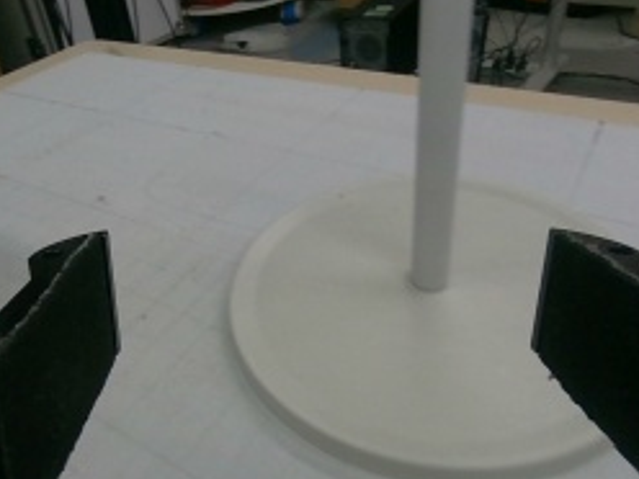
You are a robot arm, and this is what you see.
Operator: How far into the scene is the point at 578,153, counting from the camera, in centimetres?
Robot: 41.3 centimetres
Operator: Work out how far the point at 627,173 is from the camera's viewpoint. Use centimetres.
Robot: 38.7 centimetres
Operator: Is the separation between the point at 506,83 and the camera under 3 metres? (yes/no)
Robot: Yes
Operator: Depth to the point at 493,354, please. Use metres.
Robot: 0.255 metres
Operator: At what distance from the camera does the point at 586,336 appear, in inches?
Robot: 3.7 inches
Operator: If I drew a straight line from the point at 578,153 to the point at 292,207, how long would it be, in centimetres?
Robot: 20.7 centimetres
